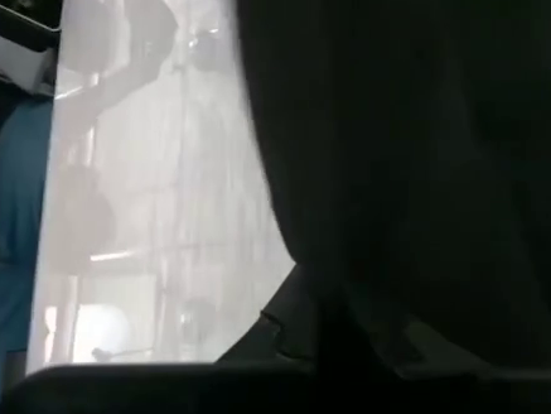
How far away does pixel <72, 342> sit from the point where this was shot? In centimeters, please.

About 20.1 cm from the camera.

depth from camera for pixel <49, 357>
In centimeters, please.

Estimated at 20.8 cm.

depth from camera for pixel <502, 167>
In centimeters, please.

Roughly 11.2 cm from the viewpoint.

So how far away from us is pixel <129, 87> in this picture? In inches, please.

It's roughly 8.1 in from the lens.

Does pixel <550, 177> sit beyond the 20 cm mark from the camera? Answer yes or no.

no

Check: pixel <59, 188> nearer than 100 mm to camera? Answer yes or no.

no

